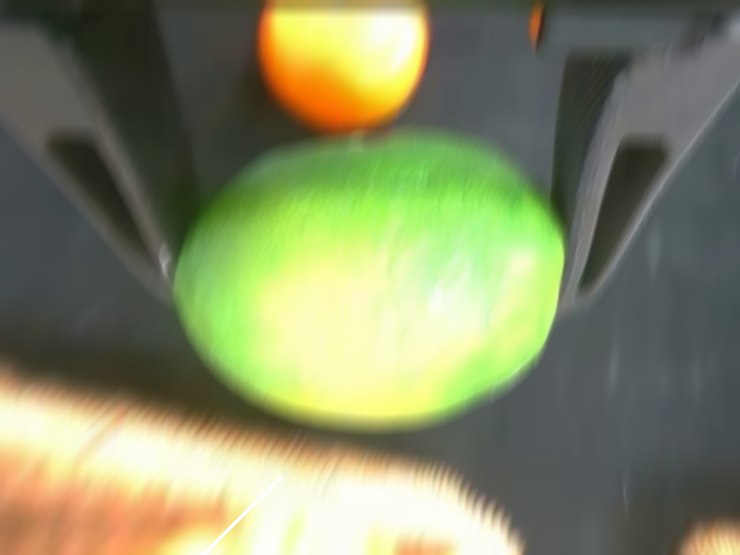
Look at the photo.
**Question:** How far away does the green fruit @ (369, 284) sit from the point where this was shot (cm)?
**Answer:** 8.4

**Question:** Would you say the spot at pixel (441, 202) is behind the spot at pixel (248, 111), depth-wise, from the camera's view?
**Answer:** no

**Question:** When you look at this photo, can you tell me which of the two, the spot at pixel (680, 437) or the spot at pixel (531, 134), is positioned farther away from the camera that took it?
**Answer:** spot at pixel (531, 134)

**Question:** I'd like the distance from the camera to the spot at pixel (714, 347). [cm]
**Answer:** 22.8

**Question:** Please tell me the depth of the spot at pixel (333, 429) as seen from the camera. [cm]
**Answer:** 21.8

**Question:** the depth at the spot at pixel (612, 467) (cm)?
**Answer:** 21.3

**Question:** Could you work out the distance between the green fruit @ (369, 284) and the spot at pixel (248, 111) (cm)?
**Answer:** 20.2

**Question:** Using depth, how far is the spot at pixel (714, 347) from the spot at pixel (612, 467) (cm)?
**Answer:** 7.9

